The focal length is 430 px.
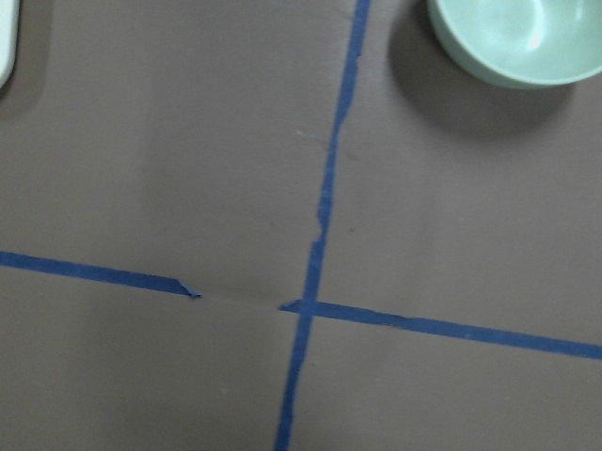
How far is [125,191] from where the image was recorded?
0.294 meters

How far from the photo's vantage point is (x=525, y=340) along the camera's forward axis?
0.298 meters

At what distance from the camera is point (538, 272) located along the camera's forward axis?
29.9cm

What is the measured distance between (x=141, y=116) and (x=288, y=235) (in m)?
0.128

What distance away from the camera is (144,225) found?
294 millimetres

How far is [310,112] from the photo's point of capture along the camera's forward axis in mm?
298

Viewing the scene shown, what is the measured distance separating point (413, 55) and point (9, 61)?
0.274 metres

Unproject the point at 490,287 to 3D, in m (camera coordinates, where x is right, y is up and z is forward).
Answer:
(0.129, -0.043, 0.298)

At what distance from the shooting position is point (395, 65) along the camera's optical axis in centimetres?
30.1

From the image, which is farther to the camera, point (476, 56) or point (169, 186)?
point (169, 186)

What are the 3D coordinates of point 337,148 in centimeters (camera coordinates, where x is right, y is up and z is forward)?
(2.4, 5.2, 29.8)

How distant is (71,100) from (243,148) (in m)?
0.120

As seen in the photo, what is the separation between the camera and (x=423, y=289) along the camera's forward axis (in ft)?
0.973

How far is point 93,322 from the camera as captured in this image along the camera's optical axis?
0.291 m

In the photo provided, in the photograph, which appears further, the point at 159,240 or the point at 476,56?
the point at 159,240

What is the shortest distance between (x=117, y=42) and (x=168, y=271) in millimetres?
160

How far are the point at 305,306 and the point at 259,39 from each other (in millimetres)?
186

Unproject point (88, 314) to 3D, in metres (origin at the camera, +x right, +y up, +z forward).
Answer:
(-0.143, -0.061, 0.291)

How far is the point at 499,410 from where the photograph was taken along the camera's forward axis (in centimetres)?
29.7

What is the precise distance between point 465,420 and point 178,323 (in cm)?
20.5
